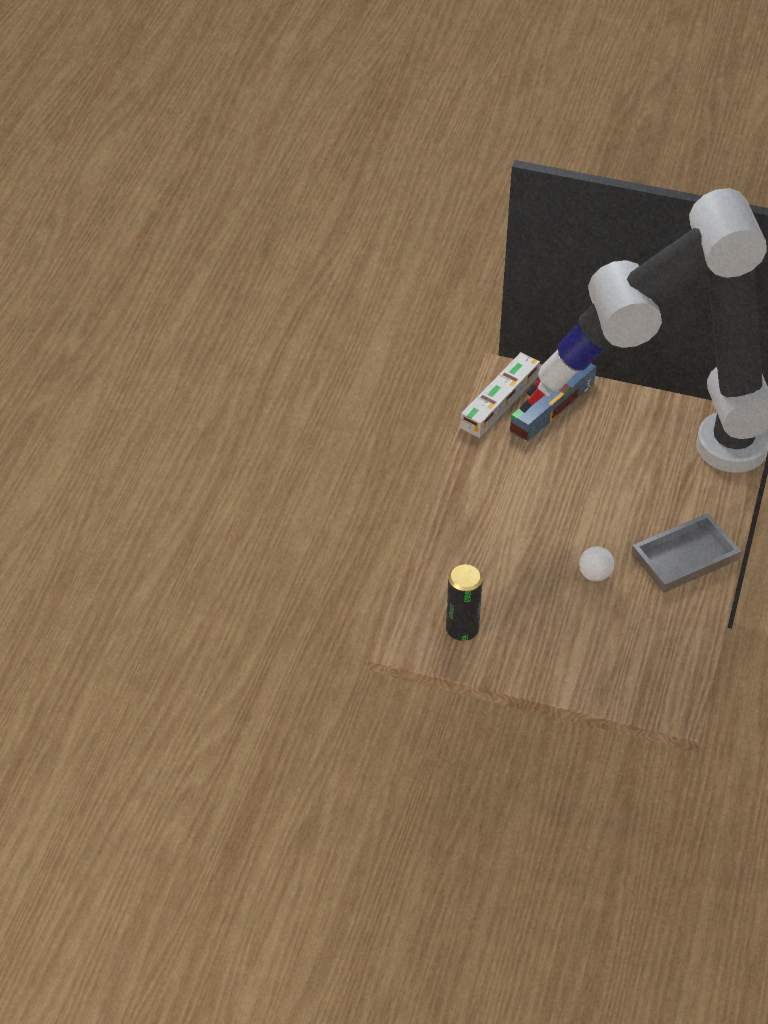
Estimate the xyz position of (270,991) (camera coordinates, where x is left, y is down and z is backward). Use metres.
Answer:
(0.209, 0.883, -3.478)

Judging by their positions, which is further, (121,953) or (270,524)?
(270,524)

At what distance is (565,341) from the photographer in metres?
3.020

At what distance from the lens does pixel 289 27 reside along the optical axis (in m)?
5.521

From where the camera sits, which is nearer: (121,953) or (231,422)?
(121,953)

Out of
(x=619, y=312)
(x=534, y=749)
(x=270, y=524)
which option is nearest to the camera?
(x=619, y=312)

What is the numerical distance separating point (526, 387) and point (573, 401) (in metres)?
0.088

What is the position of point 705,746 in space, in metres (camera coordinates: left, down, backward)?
(-0.654, 0.477, -3.845)

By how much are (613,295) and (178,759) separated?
1441 mm

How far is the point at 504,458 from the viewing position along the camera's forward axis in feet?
10.702

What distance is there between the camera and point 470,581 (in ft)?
9.530

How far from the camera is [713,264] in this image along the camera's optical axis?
2.878 m

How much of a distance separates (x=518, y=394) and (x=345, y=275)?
1.534m

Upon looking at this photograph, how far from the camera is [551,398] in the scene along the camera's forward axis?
3.299m

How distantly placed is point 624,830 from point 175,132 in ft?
8.065

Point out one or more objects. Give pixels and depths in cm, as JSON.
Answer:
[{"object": "box", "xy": [499, 395], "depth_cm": 331.0}, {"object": "ball", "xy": [596, 564], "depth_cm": 303.9}]

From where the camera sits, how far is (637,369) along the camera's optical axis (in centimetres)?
358.3

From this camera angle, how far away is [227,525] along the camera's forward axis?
13.893 feet
